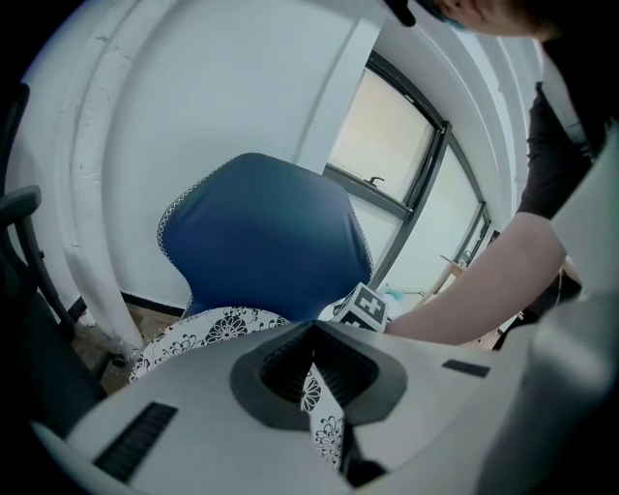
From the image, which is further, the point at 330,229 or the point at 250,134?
the point at 250,134

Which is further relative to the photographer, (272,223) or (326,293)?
(326,293)

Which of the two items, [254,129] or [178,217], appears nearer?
[178,217]

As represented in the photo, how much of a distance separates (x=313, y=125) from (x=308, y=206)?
32.3cm

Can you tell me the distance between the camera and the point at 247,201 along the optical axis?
274 millimetres

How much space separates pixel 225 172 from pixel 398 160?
3.650 ft

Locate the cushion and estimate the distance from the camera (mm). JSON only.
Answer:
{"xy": [208, 329], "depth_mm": 259}

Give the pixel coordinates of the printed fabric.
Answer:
(324, 422)

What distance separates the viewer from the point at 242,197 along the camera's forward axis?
0.270 metres

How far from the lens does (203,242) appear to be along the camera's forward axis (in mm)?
257

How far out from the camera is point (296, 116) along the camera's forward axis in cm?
38.2

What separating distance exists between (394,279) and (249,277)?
153.7cm

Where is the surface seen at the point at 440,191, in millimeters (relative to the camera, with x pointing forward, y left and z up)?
(1039, -1214, 518)

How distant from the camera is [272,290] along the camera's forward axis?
13.37 inches

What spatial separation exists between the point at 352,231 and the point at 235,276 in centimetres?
29.6

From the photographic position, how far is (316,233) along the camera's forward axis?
0.325m

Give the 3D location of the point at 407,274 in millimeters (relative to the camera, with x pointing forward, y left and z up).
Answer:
(1446, -1097, -298)

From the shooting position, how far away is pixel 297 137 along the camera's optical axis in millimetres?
418

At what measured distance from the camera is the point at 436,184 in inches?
38.93
